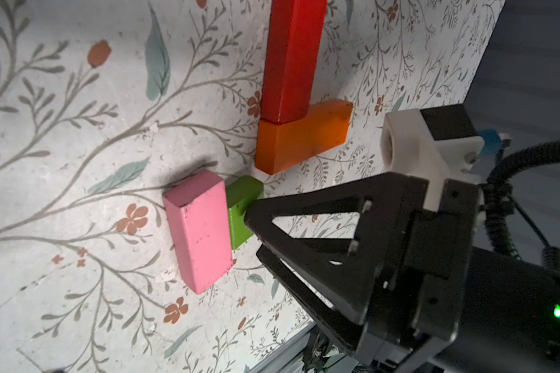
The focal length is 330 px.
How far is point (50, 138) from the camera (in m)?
0.112
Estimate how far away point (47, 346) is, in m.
0.142
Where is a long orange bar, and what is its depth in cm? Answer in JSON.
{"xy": [292, 141], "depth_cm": 19.4}
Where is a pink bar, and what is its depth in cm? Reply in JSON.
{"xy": [197, 211], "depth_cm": 15.5}
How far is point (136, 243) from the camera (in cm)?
15.7
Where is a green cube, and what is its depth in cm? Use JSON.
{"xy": [246, 190], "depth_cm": 18.5}
